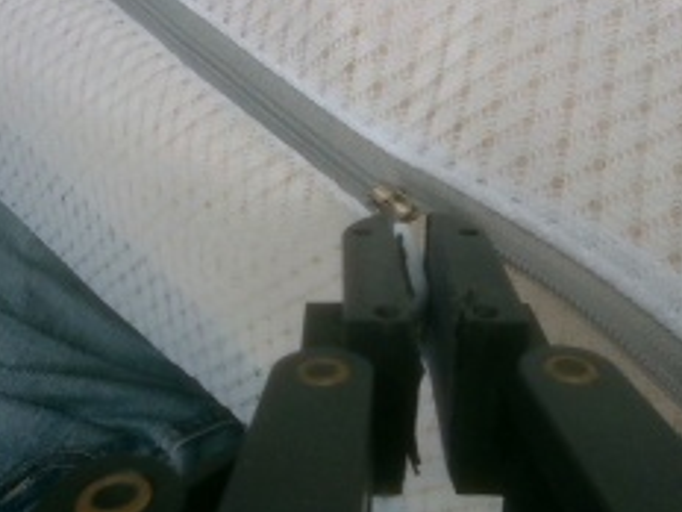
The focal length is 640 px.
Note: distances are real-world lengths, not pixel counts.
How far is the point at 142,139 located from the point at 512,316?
5.81 inches

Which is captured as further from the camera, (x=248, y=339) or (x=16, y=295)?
(x=16, y=295)

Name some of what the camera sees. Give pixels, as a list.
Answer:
- white mesh zippered laundry bag [671,92]

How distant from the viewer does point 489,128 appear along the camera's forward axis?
157mm

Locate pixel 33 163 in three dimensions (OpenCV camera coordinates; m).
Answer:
(-0.104, -0.031, 0.215)

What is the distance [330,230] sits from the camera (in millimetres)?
171

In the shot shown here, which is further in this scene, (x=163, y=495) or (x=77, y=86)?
(x=77, y=86)

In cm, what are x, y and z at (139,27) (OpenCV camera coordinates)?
(-6.5, -7.4, 20.5)

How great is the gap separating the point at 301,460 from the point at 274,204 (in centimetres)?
12.4

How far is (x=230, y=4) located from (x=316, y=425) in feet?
0.513

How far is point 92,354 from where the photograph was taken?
290mm

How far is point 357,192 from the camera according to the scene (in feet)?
0.564

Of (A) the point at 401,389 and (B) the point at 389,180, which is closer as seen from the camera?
(A) the point at 401,389

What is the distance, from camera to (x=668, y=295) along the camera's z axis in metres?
0.139

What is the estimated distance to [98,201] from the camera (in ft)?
0.667

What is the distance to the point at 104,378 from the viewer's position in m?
0.287

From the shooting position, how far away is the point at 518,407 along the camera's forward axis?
71 mm

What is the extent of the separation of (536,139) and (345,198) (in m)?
0.051
